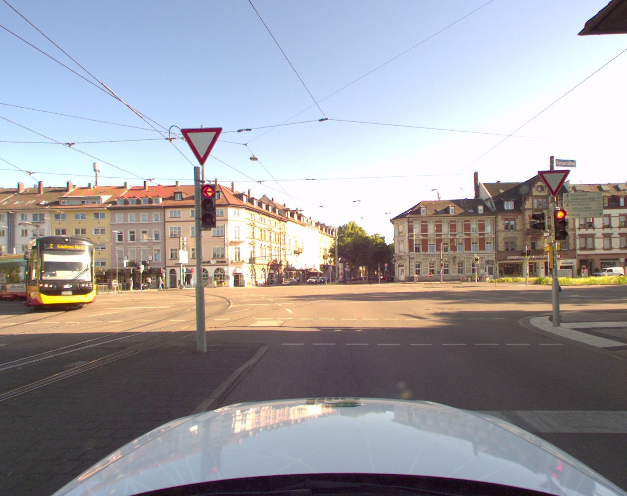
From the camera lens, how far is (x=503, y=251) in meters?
55.8

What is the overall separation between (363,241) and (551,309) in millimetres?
56550

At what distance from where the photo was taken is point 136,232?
60.2 metres

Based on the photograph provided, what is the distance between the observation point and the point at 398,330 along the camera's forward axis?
8393 millimetres

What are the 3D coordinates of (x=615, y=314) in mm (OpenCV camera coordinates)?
(9394, 2044, 9675)

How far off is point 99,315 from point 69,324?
7.83 ft

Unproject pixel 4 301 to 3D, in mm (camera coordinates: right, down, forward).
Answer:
(-22560, 3942, 25032)

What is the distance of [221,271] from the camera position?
5882 cm

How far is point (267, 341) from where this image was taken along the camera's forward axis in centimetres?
720

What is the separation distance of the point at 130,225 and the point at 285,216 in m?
31.6

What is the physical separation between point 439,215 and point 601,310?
4810cm

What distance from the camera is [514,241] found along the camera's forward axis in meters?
55.9

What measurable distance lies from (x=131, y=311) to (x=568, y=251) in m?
66.0

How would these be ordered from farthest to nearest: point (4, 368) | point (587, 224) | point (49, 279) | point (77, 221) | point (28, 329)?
1. point (77, 221)
2. point (587, 224)
3. point (49, 279)
4. point (28, 329)
5. point (4, 368)

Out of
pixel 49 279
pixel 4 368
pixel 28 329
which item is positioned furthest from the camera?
pixel 49 279

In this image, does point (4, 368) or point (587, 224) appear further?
point (587, 224)

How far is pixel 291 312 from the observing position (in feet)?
40.5

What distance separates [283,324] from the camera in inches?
364

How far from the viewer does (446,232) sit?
56.9 metres

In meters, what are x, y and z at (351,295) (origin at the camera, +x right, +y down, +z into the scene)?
(2.50, 3.04, 20.77)

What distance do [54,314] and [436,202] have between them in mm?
59272

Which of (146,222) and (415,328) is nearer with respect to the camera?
(415,328)

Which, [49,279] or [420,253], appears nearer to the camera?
[49,279]
